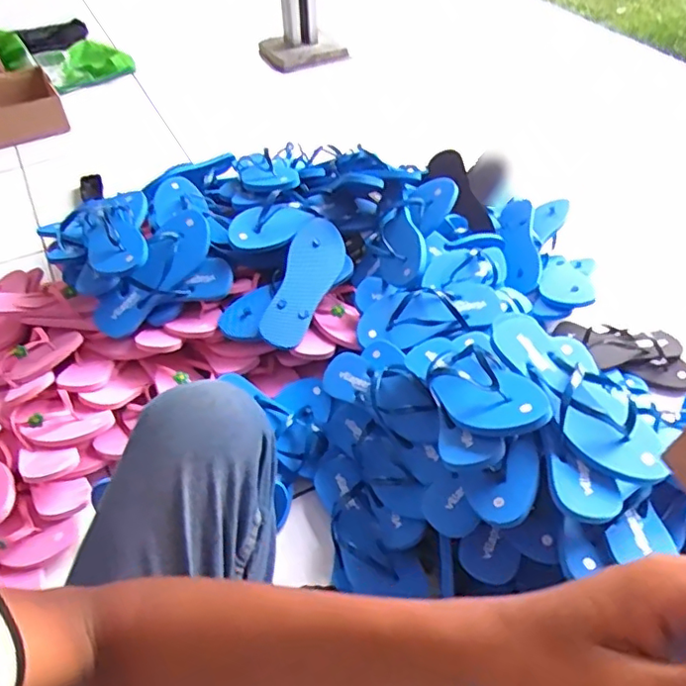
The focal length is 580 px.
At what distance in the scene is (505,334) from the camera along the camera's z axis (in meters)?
0.724

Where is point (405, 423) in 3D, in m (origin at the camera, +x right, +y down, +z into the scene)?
(0.083, 0.106, 0.772)

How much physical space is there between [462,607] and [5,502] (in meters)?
0.720

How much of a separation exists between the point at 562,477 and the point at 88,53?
5.079 ft

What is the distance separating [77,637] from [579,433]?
1.705 ft

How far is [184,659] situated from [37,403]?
655mm

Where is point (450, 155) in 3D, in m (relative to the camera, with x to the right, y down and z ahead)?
(0.195, -0.337, 1.053)

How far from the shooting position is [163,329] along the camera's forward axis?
36.24 inches

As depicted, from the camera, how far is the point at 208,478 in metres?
0.419

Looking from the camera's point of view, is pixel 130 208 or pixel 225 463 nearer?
pixel 225 463

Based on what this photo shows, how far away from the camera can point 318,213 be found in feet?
3.217

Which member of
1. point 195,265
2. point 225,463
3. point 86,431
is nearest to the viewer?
point 225,463

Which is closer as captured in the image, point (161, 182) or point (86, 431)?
point (86, 431)

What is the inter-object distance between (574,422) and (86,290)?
0.723 m

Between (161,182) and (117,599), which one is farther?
(161,182)

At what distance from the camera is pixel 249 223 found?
941 millimetres

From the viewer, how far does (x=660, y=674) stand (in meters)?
0.198

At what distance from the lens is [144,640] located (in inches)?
12.08

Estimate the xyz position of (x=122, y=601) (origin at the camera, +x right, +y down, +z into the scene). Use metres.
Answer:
(-0.124, 0.145, 0.327)

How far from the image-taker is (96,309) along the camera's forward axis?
3.007 ft

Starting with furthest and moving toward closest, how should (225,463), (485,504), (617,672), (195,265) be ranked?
1. (195,265)
2. (485,504)
3. (225,463)
4. (617,672)

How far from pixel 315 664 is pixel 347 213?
829 mm

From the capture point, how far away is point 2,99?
140.0 centimetres
